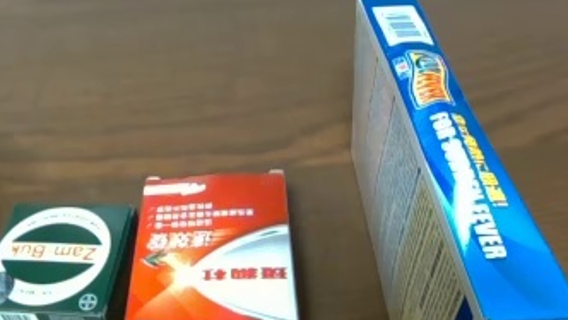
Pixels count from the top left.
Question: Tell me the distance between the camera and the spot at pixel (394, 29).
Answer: 9.3 inches from the camera.

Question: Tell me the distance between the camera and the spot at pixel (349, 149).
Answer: 13.1 inches from the camera.

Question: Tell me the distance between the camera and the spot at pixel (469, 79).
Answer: 15.0 inches from the camera.

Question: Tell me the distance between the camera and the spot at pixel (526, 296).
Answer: 5.7 inches from the camera.

